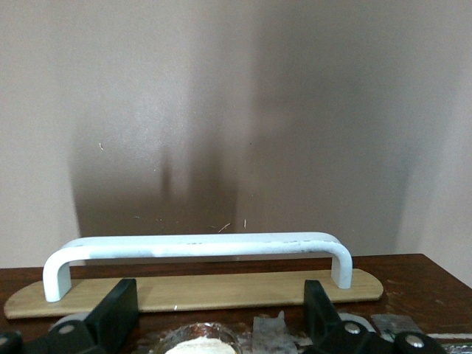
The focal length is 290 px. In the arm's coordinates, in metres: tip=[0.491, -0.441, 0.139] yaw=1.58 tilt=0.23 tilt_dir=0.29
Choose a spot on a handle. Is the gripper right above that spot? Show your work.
Handle: at (199, 247)
Spot straight below the gripper: (219, 250)
Error right in the picture ≈ -0.011 m
Error up in the picture ≈ 0.026 m
Picture right, in the arm's axes = (cos(yaw), sin(yaw)) = (cos(1.58), sin(1.58)) = (-0.009, 1.000)
Picture up, in the arm's axes = (-sin(yaw), cos(yaw)) = (-1.000, -0.009)
Move = error right · picture right + error up · picture up = -0.011 · (-0.009, 1.000) + 0.026 · (-1.000, -0.009) = (-0.026, -0.011) m
New position = tip + move = (0.491, -0.441) + (-0.026, -0.011) = (0.465, -0.452) m
Length of the move = √((-0.026)² + (-0.011)²) = 0.028 m
Lined up (within 0.02 m)? 0.028 ≥ 0.02, so no
